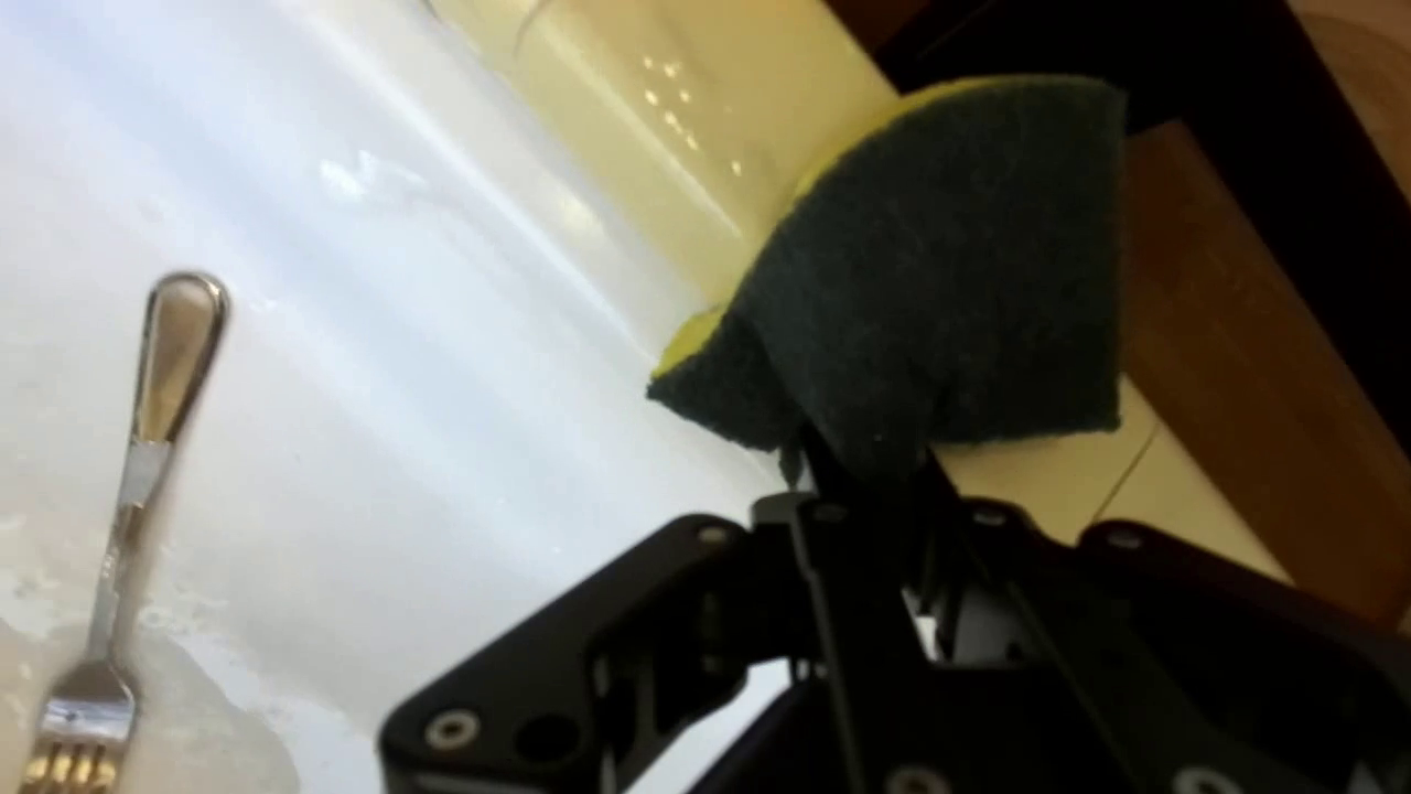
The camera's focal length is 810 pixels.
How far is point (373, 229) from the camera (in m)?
0.303
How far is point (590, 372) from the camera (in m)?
0.327
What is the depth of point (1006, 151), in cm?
11.4
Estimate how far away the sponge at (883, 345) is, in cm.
13.4
